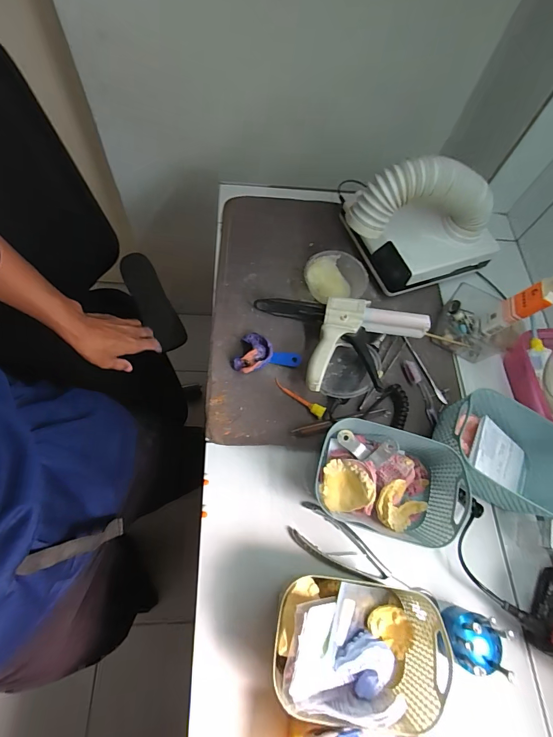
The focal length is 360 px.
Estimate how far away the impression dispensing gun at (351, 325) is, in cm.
54.3
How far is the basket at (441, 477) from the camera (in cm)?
45.4
